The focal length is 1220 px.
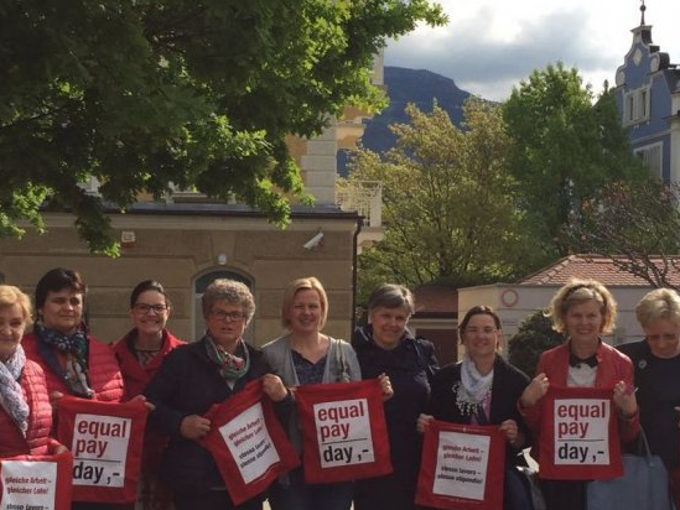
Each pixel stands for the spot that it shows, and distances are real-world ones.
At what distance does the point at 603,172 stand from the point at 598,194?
7965 millimetres

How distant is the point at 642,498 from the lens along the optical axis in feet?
22.2

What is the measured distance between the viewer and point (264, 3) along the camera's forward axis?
7.26 m

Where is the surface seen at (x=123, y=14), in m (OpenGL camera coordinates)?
(-1.27, 1.42, -7.19)

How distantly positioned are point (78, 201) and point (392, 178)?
42.6 meters

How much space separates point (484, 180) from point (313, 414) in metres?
47.2

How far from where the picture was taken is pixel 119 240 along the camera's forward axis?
2243 cm

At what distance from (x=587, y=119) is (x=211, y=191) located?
44.2 m

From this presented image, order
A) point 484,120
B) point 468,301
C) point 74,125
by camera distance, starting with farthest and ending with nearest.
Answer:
point 484,120
point 468,301
point 74,125

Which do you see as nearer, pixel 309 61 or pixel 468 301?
pixel 309 61

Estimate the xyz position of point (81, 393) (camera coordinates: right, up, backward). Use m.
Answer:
(-1.35, -0.72, -6.37)

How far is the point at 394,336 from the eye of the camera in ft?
23.0

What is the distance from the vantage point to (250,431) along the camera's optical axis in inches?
260

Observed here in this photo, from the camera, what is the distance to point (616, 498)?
22.2 feet

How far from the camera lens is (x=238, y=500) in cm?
655

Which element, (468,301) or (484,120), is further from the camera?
(484,120)

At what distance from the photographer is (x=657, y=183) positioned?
43.1 meters

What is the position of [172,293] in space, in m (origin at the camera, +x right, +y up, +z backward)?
(-3.10, -0.72, -22.61)

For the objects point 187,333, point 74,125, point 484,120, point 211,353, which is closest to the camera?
point 211,353

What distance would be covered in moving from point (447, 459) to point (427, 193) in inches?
1808

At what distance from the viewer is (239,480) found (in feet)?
21.5

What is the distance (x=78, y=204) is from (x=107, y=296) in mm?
11619

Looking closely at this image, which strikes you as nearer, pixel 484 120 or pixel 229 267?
pixel 229 267
